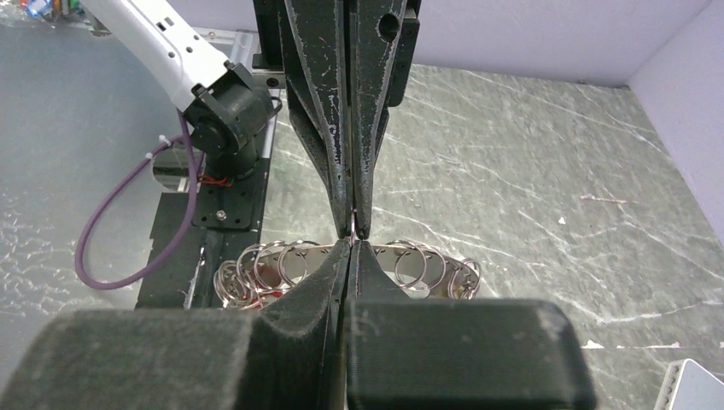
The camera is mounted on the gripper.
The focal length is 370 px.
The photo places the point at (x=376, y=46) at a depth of fourteen centimetres.
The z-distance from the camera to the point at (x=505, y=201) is fifty-six centimetres.
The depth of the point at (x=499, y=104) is sixty-seven centimetres.
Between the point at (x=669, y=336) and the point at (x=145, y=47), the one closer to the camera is the point at (x=145, y=47).
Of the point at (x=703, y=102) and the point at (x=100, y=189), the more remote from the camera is the point at (x=703, y=102).
